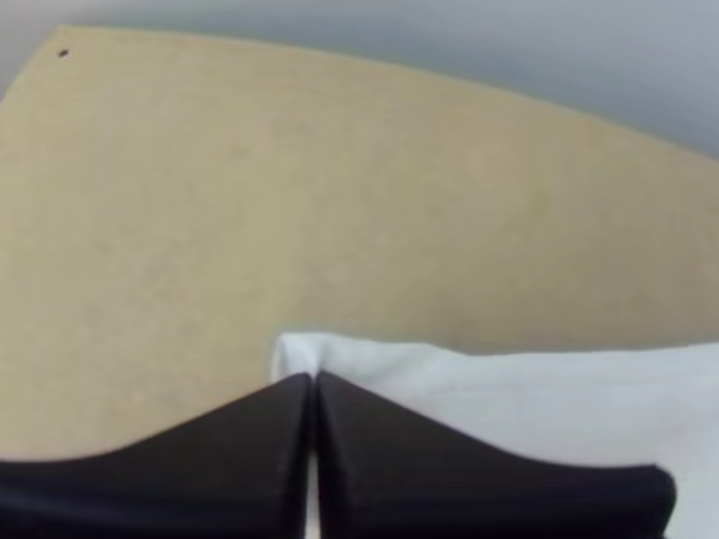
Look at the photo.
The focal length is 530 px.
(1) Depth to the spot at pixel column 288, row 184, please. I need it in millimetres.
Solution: 228
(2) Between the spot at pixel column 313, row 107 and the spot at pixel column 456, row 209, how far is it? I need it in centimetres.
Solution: 8.7
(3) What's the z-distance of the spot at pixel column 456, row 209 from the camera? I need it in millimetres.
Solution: 224
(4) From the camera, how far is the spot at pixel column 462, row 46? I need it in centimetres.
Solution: 26.8
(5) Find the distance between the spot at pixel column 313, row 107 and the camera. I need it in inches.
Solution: 9.8
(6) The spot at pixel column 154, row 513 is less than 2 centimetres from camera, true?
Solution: no
